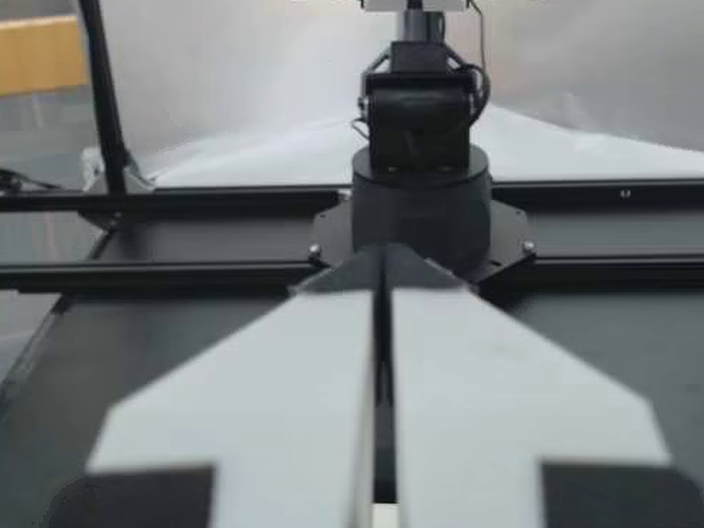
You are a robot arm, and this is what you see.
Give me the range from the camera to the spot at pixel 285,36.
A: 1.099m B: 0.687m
A: 1.099m
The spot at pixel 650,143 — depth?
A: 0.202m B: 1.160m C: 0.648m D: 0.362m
B: 1.160m
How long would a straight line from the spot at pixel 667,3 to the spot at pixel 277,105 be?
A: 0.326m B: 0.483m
B: 0.483m
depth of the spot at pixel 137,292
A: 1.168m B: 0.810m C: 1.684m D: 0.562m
B: 0.810m
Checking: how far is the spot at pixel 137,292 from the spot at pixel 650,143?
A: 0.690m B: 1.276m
A: 0.690m
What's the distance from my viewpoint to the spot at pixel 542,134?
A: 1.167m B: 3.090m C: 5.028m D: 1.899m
A: 1.167m
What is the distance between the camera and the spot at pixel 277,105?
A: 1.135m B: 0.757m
A: 1.135m
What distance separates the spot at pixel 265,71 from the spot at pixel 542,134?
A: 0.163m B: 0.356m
B: 0.356m
